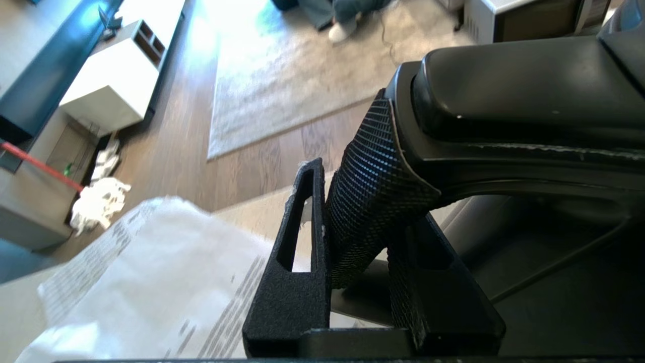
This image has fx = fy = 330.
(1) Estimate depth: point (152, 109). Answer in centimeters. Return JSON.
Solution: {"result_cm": 258.6}
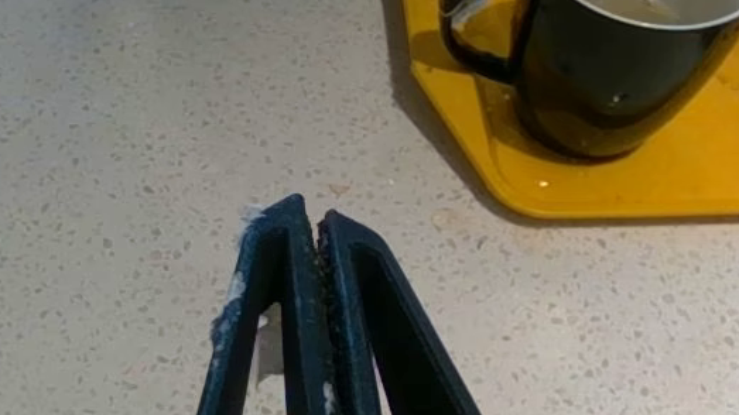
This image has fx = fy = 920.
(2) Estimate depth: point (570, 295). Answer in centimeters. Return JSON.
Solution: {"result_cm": 39.2}
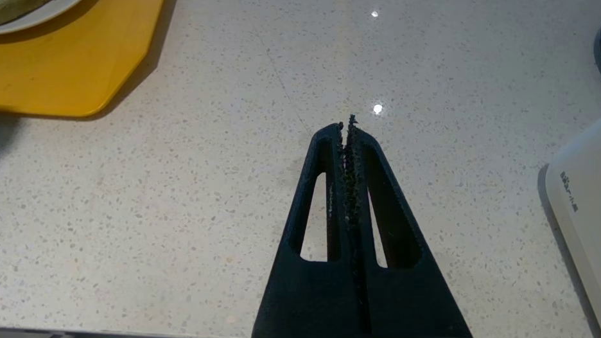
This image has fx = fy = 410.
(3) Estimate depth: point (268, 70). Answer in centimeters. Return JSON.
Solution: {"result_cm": 40.8}
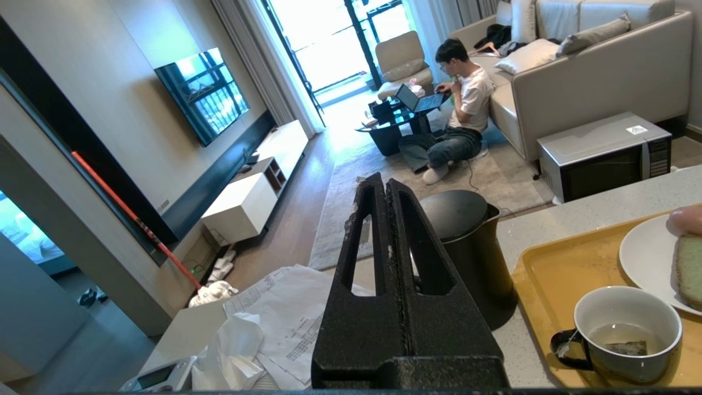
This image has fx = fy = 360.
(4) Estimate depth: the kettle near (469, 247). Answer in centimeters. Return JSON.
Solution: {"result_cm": 45.6}
